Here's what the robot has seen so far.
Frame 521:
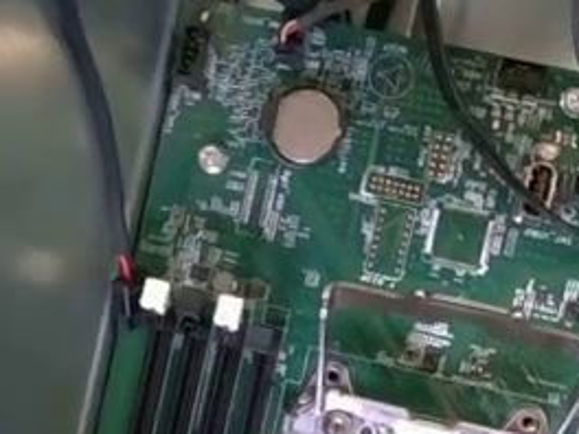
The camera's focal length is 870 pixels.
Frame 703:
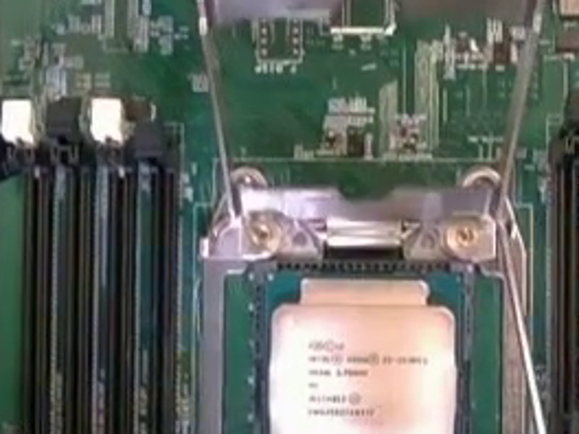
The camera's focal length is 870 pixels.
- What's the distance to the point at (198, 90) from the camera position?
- 0.215 metres
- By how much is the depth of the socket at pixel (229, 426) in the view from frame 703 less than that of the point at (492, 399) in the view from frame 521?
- 0.033 metres
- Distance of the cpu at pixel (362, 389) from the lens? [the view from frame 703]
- 0.194 metres
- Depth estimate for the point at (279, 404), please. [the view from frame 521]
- 0.241 metres
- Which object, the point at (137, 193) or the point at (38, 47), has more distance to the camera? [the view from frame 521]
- the point at (137, 193)
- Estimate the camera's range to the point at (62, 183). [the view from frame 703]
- 0.209 metres
